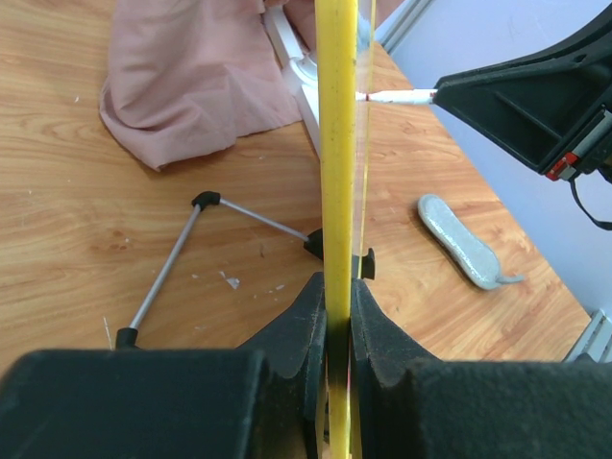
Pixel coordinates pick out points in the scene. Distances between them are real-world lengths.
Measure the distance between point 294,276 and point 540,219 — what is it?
62.9 cm

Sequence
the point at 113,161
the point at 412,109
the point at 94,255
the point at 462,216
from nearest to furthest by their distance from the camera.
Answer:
the point at 94,255
the point at 113,161
the point at 462,216
the point at 412,109

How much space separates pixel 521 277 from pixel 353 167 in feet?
1.912

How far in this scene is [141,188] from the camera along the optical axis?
32.6 cm

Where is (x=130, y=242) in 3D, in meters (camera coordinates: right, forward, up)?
(-0.120, 0.295, -0.009)

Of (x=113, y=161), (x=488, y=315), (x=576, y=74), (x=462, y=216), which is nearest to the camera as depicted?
(x=576, y=74)

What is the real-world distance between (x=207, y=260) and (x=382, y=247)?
0.210 m

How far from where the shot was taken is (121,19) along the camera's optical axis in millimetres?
335

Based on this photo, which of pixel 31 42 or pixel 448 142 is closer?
pixel 31 42

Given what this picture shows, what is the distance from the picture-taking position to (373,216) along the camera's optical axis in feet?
1.580

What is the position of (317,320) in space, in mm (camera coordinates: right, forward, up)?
(3, 99, -22)

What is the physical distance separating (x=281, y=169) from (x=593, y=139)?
0.930 feet

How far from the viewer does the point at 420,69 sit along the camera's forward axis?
928 millimetres

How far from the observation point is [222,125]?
15.15 inches

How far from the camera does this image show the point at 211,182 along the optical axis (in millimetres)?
371

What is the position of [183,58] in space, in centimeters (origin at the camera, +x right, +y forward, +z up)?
(-11.0, 38.7, 15.6)

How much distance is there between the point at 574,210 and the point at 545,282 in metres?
0.180

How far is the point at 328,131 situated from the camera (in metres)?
0.074

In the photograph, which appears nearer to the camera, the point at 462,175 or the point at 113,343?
the point at 113,343

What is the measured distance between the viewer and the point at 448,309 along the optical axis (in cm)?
45.3

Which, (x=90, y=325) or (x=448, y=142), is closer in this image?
(x=90, y=325)

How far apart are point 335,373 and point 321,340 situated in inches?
1.07

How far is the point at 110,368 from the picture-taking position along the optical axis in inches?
1.33
